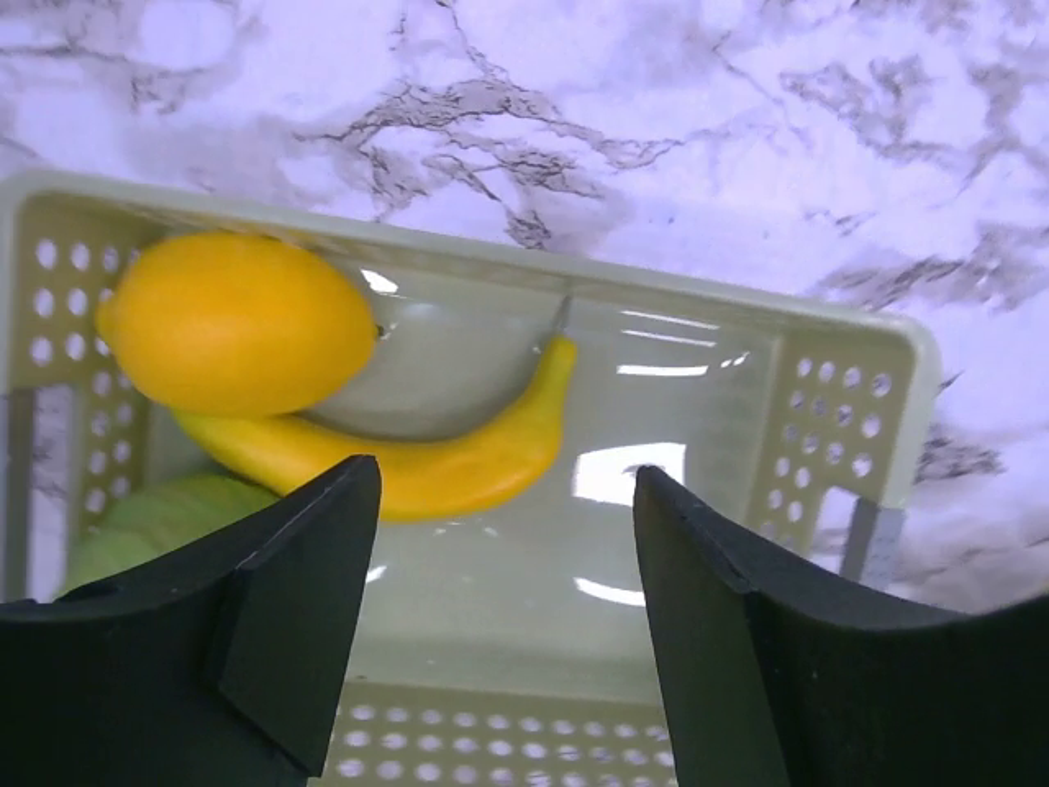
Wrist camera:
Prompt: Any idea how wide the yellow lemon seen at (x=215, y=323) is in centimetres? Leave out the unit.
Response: 6.0

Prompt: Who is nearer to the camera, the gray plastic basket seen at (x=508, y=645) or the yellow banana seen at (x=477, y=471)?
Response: yellow banana

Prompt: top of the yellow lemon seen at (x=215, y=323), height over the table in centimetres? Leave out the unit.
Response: 6.9

